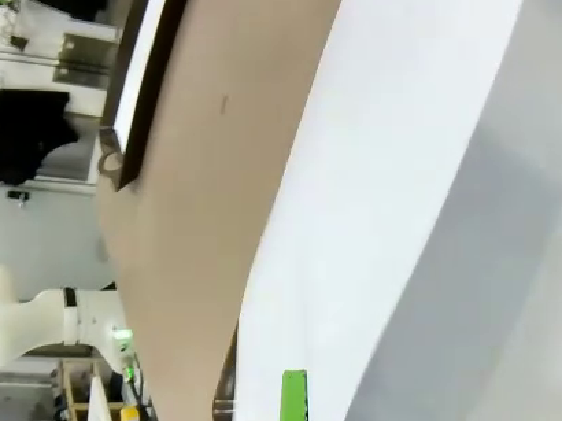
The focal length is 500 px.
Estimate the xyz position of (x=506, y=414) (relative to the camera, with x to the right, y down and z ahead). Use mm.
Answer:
(87, 78, 165)

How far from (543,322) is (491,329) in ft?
0.081

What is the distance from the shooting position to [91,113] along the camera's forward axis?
4.708m

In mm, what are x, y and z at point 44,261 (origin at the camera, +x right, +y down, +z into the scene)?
(-2544, 503, 4872)

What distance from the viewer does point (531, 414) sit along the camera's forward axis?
0.156m

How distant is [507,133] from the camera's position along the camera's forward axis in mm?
185

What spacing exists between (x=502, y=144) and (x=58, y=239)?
5.338 meters

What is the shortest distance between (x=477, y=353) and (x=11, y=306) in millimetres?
906

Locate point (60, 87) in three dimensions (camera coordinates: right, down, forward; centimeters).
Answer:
(-215.1, -123.0, 441.5)

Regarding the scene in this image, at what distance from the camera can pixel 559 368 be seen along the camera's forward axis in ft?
0.492

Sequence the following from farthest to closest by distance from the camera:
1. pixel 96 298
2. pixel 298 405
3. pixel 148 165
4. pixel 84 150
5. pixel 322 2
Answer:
pixel 84 150 > pixel 96 298 > pixel 148 165 > pixel 322 2 > pixel 298 405

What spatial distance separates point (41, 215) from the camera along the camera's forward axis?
15.752ft

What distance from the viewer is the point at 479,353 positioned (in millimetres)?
183

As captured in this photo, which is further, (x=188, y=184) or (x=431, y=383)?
(x=188, y=184)

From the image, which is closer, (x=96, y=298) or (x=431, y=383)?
(x=431, y=383)

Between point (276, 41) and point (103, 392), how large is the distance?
1193mm

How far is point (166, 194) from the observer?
0.571 m

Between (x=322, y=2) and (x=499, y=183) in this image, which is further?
(x=322, y=2)

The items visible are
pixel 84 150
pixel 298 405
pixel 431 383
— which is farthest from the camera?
pixel 84 150

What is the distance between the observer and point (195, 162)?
500mm

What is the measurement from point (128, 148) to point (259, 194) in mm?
367

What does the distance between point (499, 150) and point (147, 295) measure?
1.653 ft

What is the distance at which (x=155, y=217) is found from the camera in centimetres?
60.4
